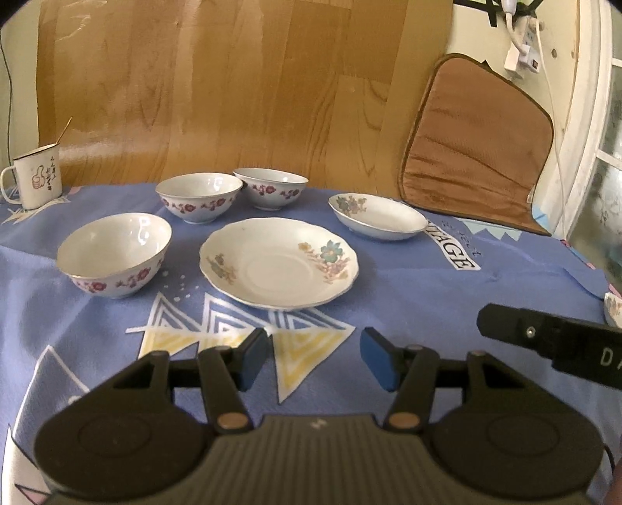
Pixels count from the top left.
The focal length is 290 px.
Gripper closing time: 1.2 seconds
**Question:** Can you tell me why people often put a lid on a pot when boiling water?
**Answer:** A lid traps heat, so the water boils sooner and less energy is wasted.

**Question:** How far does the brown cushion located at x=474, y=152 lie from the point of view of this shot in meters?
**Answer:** 0.469 m

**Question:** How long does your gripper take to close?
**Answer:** 1.2 seconds

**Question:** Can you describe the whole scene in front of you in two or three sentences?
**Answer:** My open gripper is facing a surface covered with a blue patterned cloth, where white floral bowls and plates are set out beside a white mug on the left. Behind them is a wood-patterned panel, with a brown padded item leaning to its right. A white power socket with cables hangs near a window at the right.

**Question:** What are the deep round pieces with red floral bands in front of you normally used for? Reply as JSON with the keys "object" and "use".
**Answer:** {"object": "bowl", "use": "holding food such as rice or soup"}

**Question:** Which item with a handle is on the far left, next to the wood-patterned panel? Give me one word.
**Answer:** Mug

